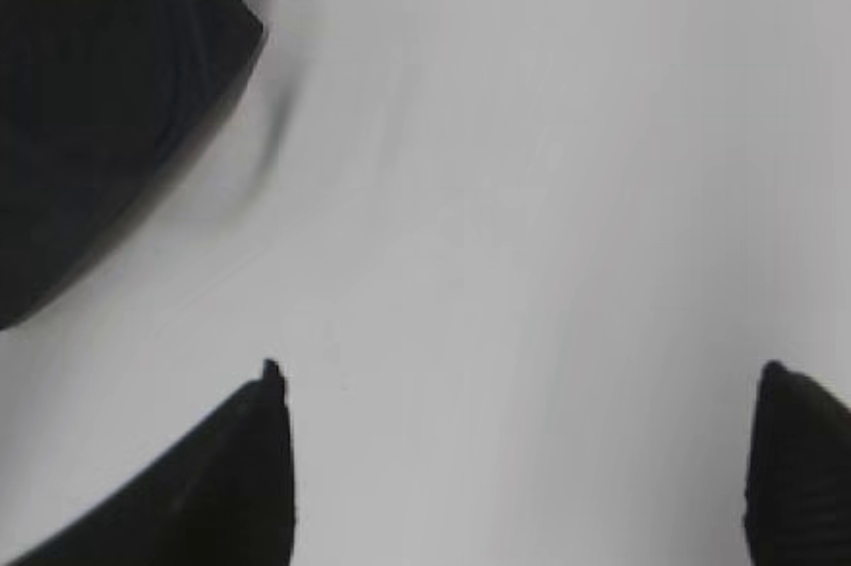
> how far ahead of the gripper tips is the bag at (76, 29) along its axis
Options: 960 mm | 566 mm | 333 mm
333 mm
> How far left or right of the fingertips is the bag at (76, 29)?
Options: left: 192 mm | right: 192 mm
left: 192 mm
